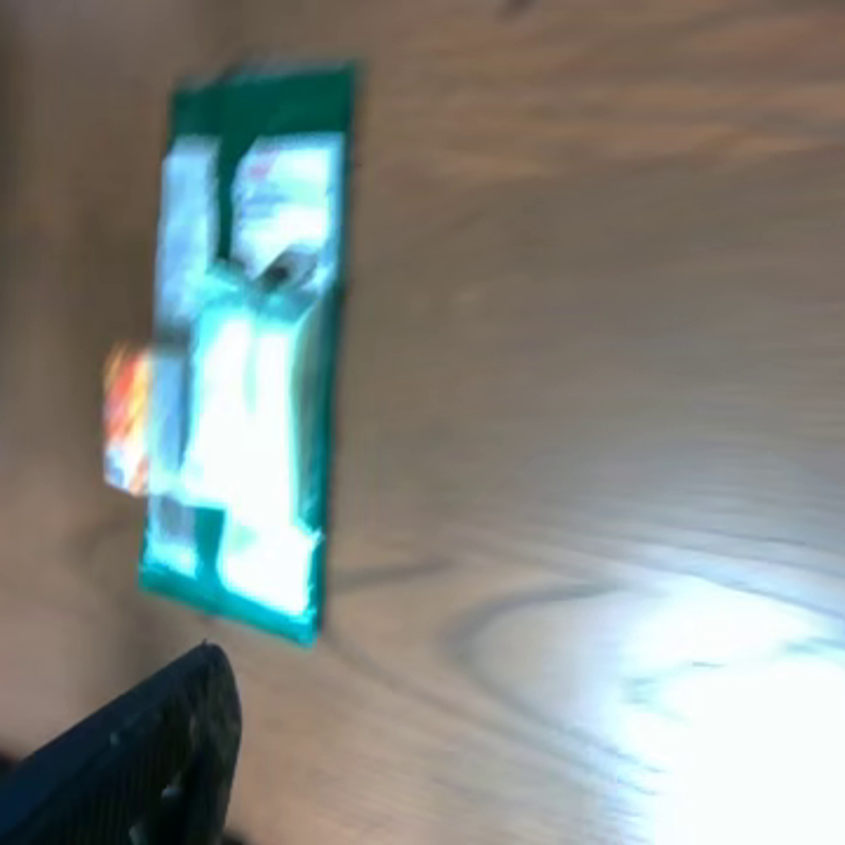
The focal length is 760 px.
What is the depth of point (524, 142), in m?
0.339
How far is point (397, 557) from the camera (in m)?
0.386
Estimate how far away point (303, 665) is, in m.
0.421
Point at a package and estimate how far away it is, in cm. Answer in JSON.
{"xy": [231, 372], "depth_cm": 37.7}
